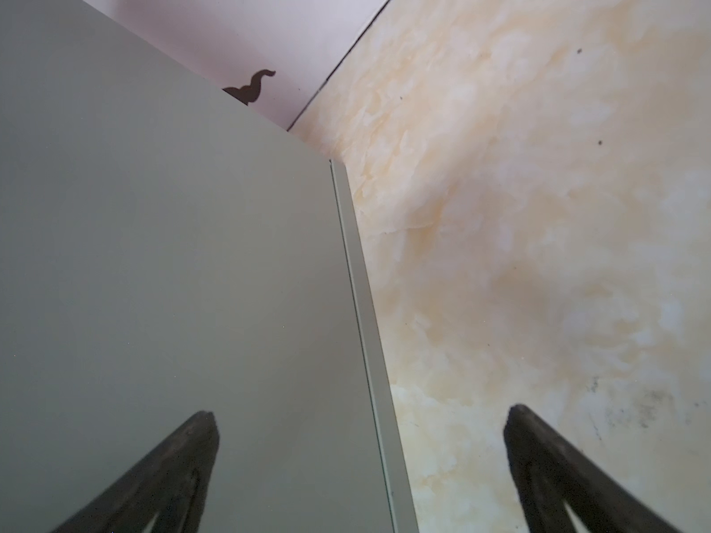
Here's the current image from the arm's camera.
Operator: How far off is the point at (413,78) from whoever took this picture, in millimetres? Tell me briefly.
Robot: Looking through the camera, the point at (413,78) is about 279 millimetres away.
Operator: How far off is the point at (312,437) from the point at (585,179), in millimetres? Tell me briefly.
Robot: The point at (585,179) and the point at (312,437) are 204 millimetres apart.
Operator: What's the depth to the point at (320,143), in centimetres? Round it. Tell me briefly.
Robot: From the viewpoint of this photo, the point at (320,143) is 37 centimetres away.
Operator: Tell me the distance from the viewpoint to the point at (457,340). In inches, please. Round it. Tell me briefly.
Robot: The camera sees the point at (457,340) at a depth of 8 inches.
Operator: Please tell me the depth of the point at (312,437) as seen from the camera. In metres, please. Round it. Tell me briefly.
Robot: The range from the camera to the point at (312,437) is 0.17 metres.
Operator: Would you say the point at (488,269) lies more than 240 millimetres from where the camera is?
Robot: No
